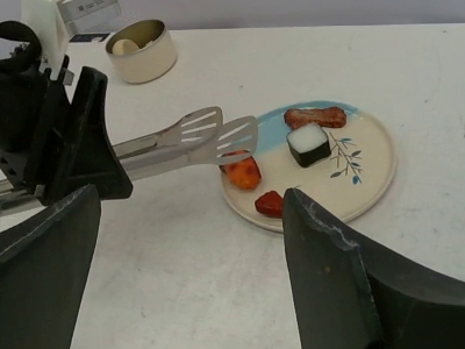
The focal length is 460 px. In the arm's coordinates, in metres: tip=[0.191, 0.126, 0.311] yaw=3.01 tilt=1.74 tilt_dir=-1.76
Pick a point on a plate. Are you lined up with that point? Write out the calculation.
Plate: at (353, 177)
Going straight down, the gripper lands: below the picture
Offset right in the picture ≈ 0.083 m
Offset up in the picture ≈ 0.264 m
Picture right, in the arm's axes = (cos(yaw), sin(yaw)) = (cos(3.01), sin(3.01)) = (-0.991, 0.131)
Picture up, in the arm's axes = (-sin(yaw), cos(yaw)) = (-0.131, -0.991)
Move = offset right × picture right + offset up × picture up = 0.083 × (-0.991, 0.131) + 0.264 × (-0.131, -0.991) = (-0.117, -0.251) m
Target = tip + move = (0.191, 0.126) + (-0.117, -0.251) = (0.074, -0.125) m
Distance to move = √((-0.117)² + (-0.251)²) = 0.277 m
Lined up (within 0.02 m)? 0.277 ≥ 0.02, so no
